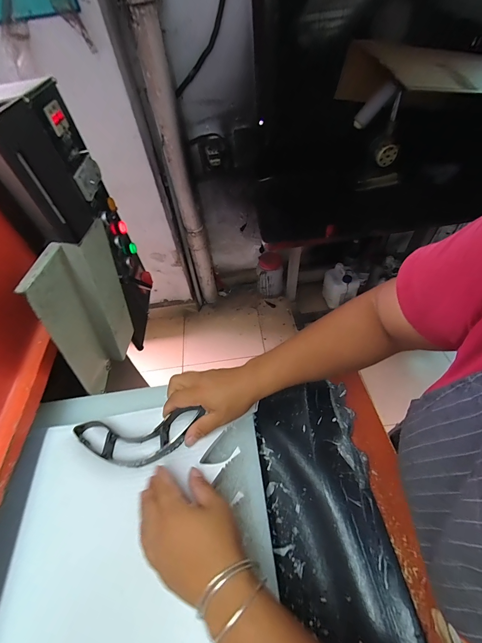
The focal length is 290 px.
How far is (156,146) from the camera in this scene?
134.3cm

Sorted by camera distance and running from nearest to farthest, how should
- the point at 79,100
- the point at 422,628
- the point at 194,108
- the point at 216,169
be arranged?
the point at 422,628 < the point at 79,100 < the point at 194,108 < the point at 216,169

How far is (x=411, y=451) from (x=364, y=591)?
192 mm

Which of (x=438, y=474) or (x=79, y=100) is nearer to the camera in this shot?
(x=438, y=474)

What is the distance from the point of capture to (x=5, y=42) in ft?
2.817

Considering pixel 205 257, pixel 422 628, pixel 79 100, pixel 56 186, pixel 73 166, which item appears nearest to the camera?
pixel 422 628

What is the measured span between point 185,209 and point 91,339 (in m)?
1.153

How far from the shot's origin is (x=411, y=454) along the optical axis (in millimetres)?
251

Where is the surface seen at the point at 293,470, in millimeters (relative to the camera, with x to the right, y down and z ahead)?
(75, 211, 407)

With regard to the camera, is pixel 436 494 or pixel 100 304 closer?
pixel 436 494

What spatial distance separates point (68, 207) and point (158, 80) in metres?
0.854

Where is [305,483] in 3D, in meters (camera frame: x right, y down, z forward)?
(0.089, 0.223, 0.393)

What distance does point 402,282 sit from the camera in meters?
0.293

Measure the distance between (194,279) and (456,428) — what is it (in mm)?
1730

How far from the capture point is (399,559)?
1.078ft

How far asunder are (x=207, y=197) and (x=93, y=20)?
2.616 ft

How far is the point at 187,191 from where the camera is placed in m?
1.420

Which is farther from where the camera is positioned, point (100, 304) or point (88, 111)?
point (88, 111)

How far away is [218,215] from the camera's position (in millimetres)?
1673

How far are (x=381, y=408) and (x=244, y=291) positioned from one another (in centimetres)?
114.3

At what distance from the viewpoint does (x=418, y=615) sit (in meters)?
0.295

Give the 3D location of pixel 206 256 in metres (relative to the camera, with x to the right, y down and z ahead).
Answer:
(-0.215, -0.405, 1.788)

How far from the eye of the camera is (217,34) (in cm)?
106.2
